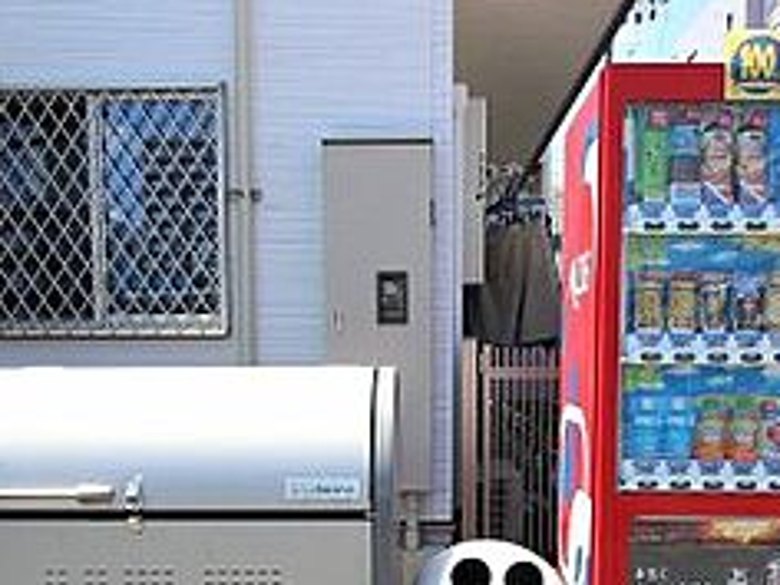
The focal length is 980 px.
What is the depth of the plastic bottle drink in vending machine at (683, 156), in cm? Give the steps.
Endpoints: (685, 112), (685, 212)
Actual span ~ 26.4 cm
Apparent span = 212 - 112 = 100 px
Depth = focal length * actual span / apparent span = 980 * 26.4 / 100 = 258.7 cm
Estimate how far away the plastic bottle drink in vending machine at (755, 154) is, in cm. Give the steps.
Endpoints: (752, 109), (753, 213)
Actual span ~ 27.3 cm
Apparent span = sqrt((753 - 752)**2 + (213 - 109)**2) = 104 px
Depth = focal length * actual span / apparent span = 980 * 27.3 / 104 = 257.2 cm
